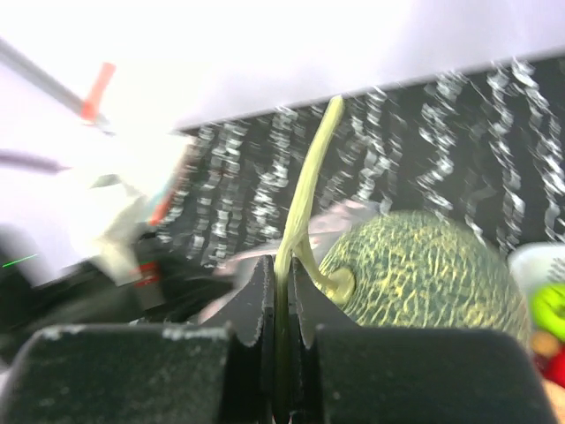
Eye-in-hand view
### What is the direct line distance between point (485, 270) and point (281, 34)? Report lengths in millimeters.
About 626mm

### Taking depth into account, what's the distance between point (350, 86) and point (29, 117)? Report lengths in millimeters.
About 764mm

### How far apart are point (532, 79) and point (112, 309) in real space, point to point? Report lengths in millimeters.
About 716mm

